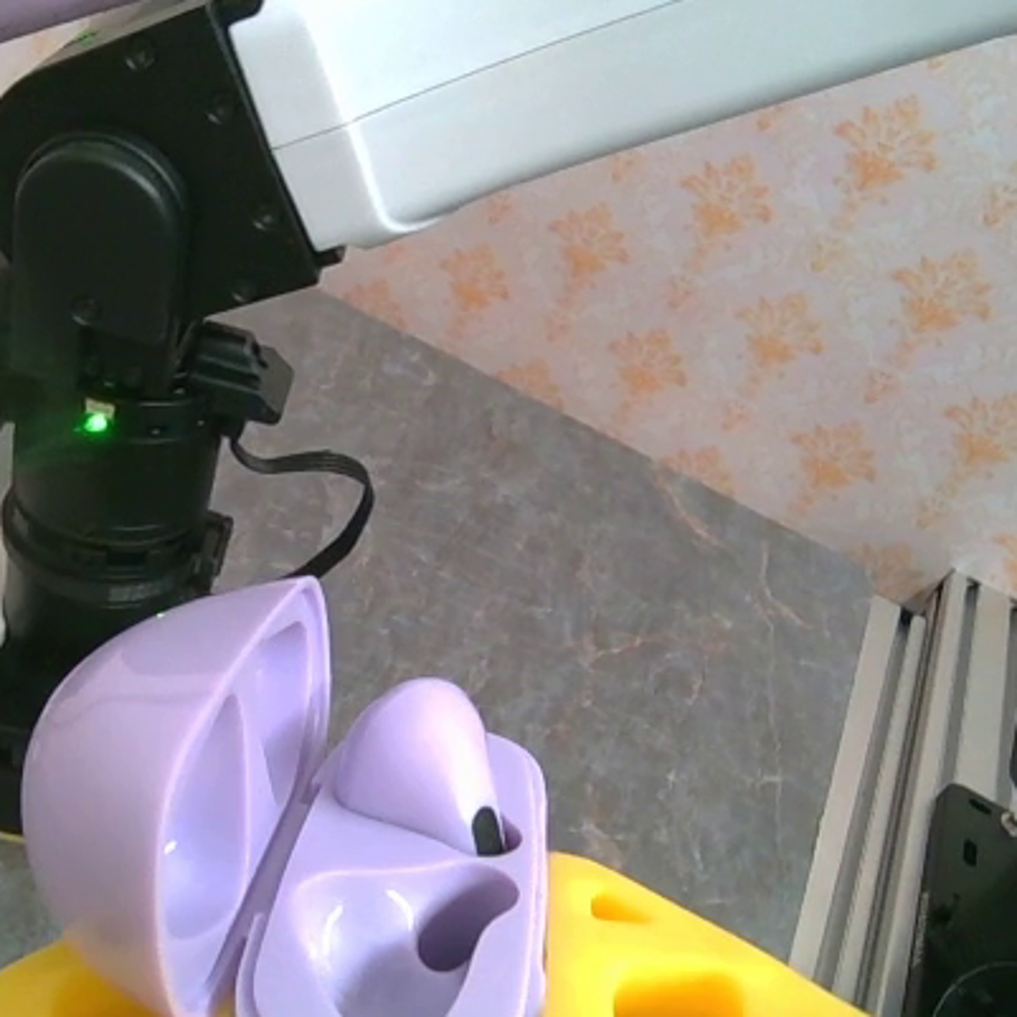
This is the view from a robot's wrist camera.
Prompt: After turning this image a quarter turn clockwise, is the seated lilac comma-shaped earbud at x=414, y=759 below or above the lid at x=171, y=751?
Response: below

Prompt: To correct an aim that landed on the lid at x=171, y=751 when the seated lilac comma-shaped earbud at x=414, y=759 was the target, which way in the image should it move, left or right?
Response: right

